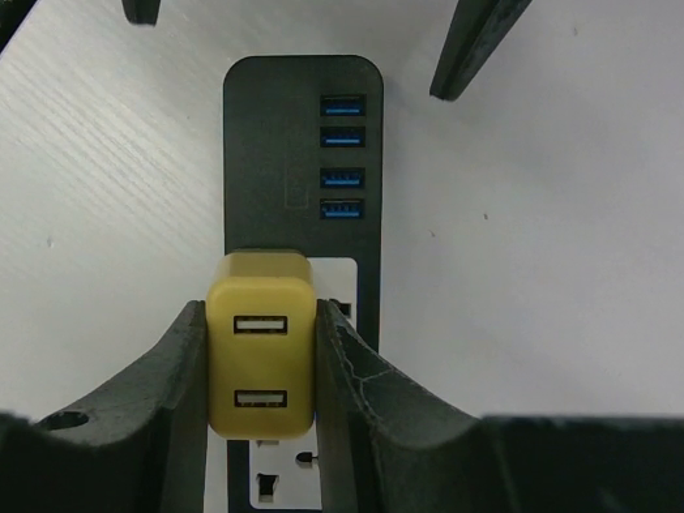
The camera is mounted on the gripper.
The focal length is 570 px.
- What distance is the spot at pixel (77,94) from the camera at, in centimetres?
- roughly 18.8 centimetres
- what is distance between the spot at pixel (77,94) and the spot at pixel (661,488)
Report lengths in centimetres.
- roughly 20.3 centimetres
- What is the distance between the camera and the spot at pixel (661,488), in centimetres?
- roughly 3.4 centimetres
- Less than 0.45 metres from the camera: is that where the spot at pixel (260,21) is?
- yep
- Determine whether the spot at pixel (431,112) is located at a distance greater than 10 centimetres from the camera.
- yep
